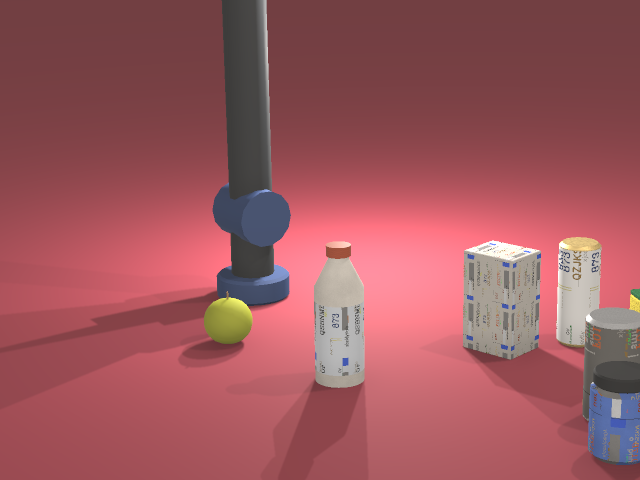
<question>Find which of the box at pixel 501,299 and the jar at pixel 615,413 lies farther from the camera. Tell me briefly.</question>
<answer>The box is the more distant one.</answer>
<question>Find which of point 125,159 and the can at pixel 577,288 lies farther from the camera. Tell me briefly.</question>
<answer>Point 125,159 is the more distant one.</answer>
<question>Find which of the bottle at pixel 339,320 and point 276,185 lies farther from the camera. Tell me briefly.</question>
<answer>Point 276,185 is the more distant one.</answer>
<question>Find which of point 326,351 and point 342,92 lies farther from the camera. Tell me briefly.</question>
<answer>Point 342,92 is the more distant one.</answer>
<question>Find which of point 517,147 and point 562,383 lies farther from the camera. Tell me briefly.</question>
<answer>Point 517,147 is the more distant one.</answer>
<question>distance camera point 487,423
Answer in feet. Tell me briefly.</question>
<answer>Somewhere near 5.4 ft.</answer>
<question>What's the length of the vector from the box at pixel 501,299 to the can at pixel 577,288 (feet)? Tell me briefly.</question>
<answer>Somewhere around 0.3 ft.</answer>
